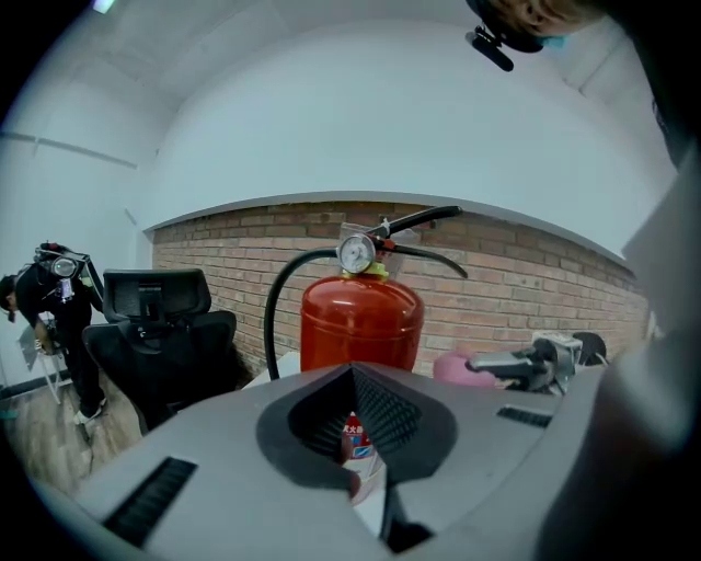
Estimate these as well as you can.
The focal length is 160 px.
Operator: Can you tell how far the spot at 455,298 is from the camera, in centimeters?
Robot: 59.0 centimeters
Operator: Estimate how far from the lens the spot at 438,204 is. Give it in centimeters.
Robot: 50.7 centimeters
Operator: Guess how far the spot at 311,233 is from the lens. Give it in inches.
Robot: 27.7 inches
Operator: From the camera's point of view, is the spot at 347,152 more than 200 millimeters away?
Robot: yes
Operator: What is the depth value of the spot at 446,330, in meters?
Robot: 0.603 meters
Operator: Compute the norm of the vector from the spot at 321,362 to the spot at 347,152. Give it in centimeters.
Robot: 64.4 centimeters
